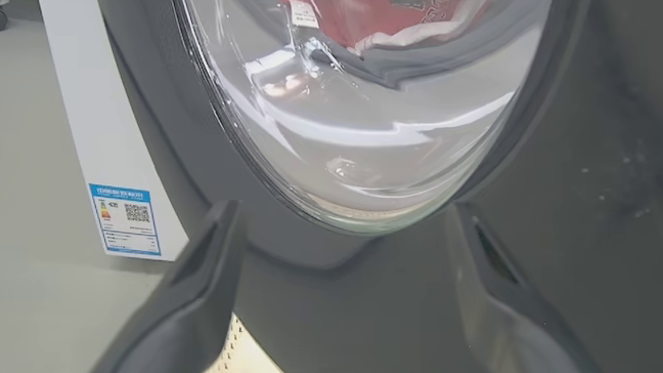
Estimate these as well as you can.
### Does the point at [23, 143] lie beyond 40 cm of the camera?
yep

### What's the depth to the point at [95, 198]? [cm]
about 50.2 cm

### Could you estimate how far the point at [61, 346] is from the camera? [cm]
about 50.5 cm

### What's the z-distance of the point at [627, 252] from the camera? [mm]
about 116 mm

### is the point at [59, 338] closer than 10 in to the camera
nope

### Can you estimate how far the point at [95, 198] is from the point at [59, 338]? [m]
about 0.139 m

